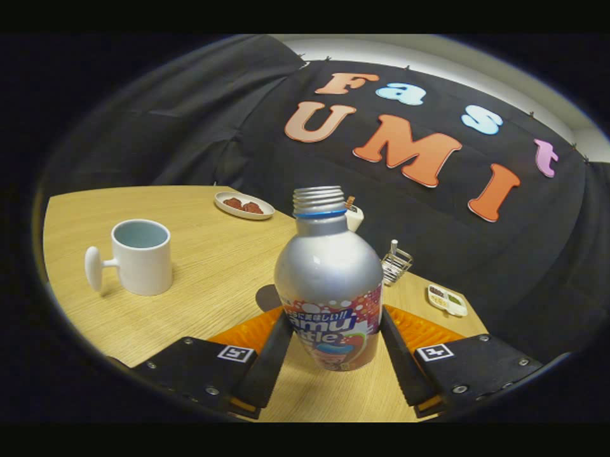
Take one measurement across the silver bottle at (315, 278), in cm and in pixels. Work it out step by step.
Actual size: about 6.2 cm
Edge pixels: (274, 278), (382, 278)
Size in pixels = 382 - 274 = 108 px
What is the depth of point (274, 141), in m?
0.935
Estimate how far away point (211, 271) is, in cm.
28.7
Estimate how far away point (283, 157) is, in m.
0.933
